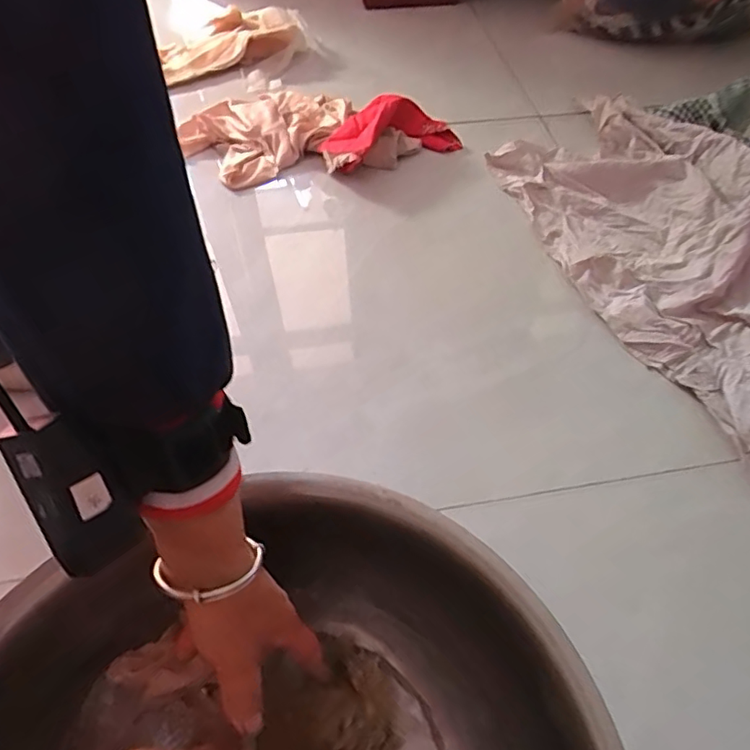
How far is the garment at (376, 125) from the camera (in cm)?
78.5
